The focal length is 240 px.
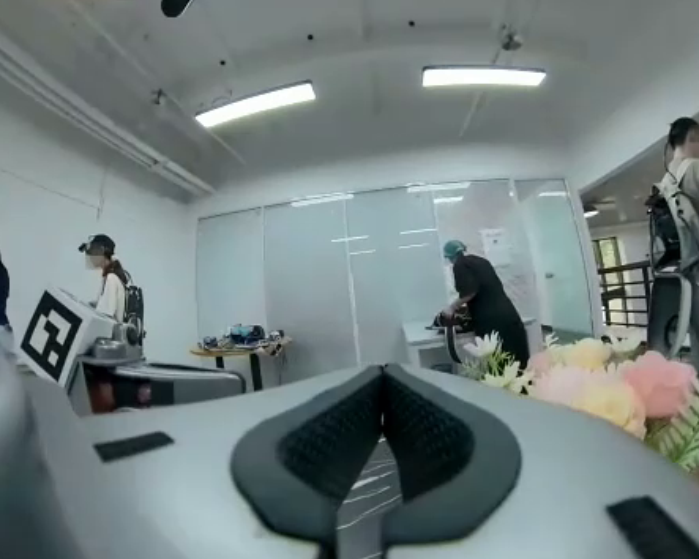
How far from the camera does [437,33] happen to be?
5.415 ft

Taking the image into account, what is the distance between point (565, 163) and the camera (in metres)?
2.370

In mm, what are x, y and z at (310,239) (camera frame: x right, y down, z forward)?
(-497, -495, 2938)

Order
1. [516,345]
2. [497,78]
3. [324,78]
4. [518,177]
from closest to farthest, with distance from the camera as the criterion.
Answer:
[516,345] < [497,78] < [324,78] < [518,177]

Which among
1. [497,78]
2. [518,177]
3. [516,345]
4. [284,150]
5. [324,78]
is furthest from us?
[284,150]

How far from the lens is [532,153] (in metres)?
2.482

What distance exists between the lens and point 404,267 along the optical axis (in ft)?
8.953

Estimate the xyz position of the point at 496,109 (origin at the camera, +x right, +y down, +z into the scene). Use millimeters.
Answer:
(1943, -2312, 2349)

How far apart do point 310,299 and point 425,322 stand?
137.1 centimetres

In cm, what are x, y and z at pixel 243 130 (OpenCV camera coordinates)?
(-157.4, -205.6, 292.2)

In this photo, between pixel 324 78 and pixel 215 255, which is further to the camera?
pixel 215 255

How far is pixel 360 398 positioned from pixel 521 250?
10.613 ft

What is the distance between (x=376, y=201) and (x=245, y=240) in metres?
1.806

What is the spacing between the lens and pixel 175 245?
3072mm

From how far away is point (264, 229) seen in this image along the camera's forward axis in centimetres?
305.5

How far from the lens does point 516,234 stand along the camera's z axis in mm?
2505

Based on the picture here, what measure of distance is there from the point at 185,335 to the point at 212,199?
194.3 centimetres

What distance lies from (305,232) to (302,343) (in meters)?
1.351

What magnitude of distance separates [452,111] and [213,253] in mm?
3839

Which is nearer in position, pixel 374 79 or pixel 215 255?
pixel 374 79

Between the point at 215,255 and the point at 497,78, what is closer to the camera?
the point at 497,78

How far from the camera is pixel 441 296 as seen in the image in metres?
2.635

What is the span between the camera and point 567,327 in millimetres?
2359
